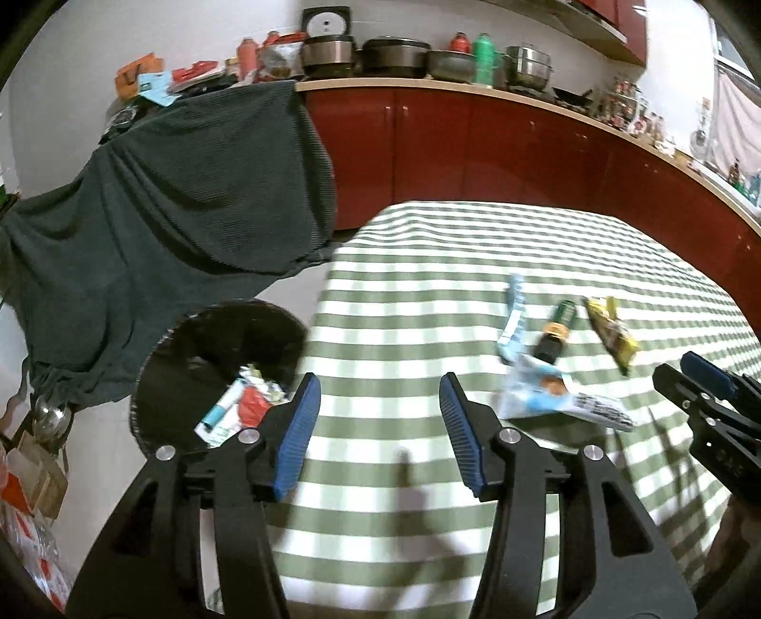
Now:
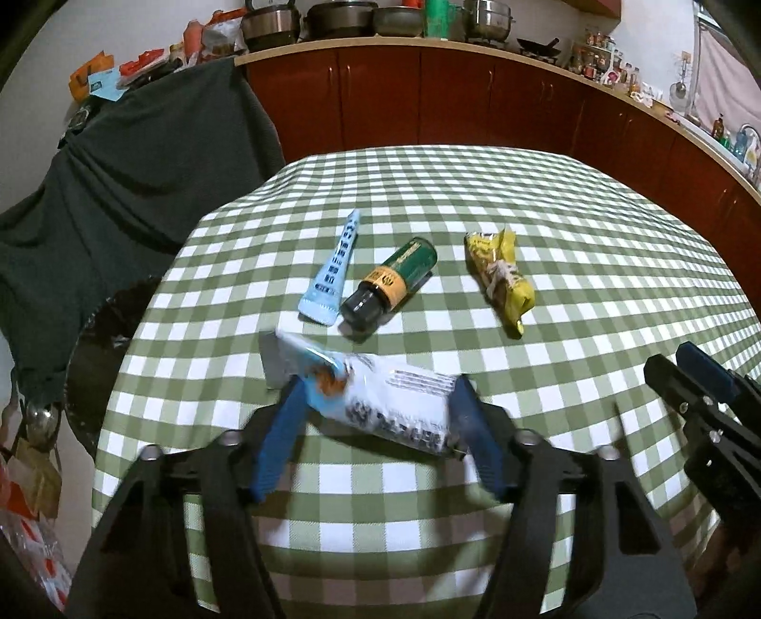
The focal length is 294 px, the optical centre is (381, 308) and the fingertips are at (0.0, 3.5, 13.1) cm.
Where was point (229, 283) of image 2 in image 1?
[411, 325]
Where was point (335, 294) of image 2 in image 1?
[520, 343]
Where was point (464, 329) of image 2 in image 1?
[599, 369]
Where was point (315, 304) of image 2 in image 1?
[509, 350]
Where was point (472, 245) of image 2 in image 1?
[592, 306]
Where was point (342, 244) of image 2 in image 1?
[518, 301]
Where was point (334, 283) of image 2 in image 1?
[520, 333]
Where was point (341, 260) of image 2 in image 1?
[522, 315]
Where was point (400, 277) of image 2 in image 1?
[568, 331]
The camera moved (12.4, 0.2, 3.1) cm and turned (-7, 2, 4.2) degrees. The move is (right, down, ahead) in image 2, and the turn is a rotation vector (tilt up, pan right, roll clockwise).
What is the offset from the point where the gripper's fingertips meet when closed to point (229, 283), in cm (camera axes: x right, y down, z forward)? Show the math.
Same point in image 1: (411, 325)
Lens distortion: too large to triangulate
Depth ≈ 18.9 cm
Right of the camera ≈ -10.7 cm
Down from the camera ≈ -1.8 cm
From the fingertips = (right, down, depth) − fingertips = (-10.7, -1.8, 18.9) − (0.0, 3.5, 13.1) = (-10.7, -5.3, 5.8) cm
Between the fingers? no
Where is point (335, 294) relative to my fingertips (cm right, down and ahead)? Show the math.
Same point in image 1: (520, 343)
Lens distortion: too large to triangulate
Depth ≈ 17.1 cm
Right of the camera = (x − centre x) × depth / focal length = (335 − 381) × 17.1 / 294 = -2.7 cm
Down from the camera = (y − centre y) × depth / focal length = (294 − 308) × 17.1 / 294 = -0.8 cm
From the fingertips = (right, down, depth) − fingertips = (-2.7, -0.8, 17.1) − (0.0, 3.5, 13.1) = (-2.7, -4.3, 4.0) cm
Between the fingers? no
